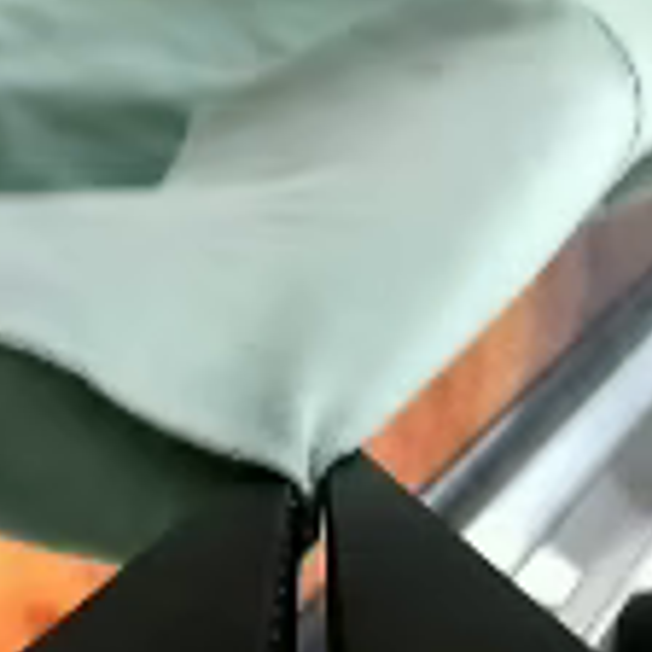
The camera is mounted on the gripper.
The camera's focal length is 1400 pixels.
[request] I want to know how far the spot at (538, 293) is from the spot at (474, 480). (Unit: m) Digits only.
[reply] 0.163
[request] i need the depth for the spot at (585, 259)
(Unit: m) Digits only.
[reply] 0.968
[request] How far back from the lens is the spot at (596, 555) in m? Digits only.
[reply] 0.878
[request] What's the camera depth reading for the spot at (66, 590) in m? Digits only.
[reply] 0.572
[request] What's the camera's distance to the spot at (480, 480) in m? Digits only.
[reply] 0.820
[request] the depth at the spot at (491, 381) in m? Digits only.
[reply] 0.866
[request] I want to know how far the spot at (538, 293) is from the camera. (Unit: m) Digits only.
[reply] 0.924
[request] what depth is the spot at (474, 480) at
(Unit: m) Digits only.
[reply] 0.818
